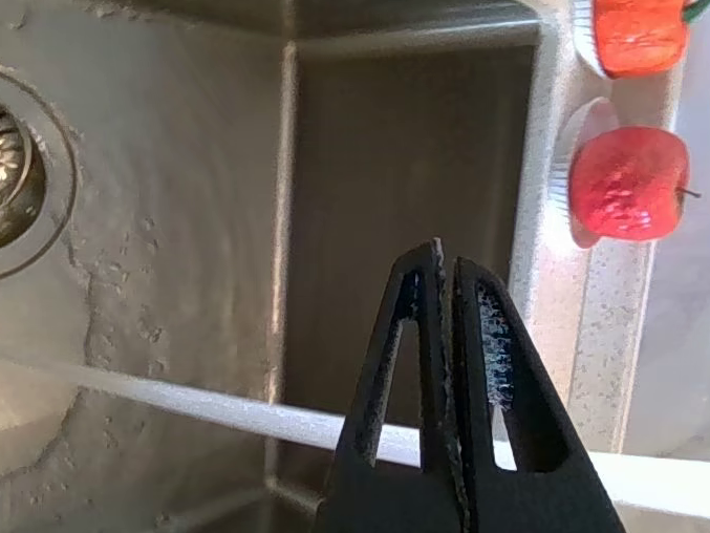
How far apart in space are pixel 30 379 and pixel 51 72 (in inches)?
7.31

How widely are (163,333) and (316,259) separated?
0.133 metres

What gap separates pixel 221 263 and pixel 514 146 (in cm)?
23.3

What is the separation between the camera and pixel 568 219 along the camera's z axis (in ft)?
1.566

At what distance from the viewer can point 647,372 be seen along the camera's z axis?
0.526 metres

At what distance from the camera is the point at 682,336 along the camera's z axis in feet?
1.676

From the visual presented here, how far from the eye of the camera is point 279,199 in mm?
563

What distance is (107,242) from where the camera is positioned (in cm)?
46.0

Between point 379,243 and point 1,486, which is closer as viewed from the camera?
point 1,486

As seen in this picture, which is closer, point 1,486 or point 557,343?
point 1,486

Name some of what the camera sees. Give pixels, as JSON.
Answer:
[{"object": "water stream", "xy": [203, 405]}]

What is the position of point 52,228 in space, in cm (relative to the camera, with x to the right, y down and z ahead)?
(-18.8, -2.3, 43.4)

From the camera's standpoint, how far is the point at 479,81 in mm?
472

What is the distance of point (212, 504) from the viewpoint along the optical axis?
0.544 m

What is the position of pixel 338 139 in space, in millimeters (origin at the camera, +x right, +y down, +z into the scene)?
(-13, -97, 539)

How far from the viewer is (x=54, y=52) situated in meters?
0.423

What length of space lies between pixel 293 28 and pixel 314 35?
2.2cm
